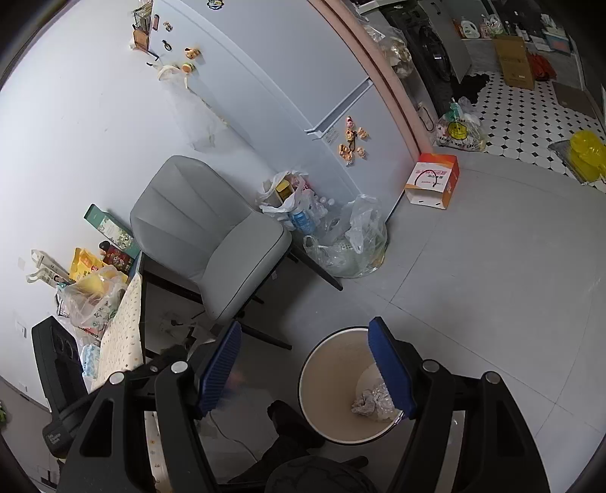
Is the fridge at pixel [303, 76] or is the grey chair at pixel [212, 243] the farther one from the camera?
the grey chair
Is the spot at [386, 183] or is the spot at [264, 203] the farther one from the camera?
the spot at [264, 203]
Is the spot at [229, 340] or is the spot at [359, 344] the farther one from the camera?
the spot at [359, 344]
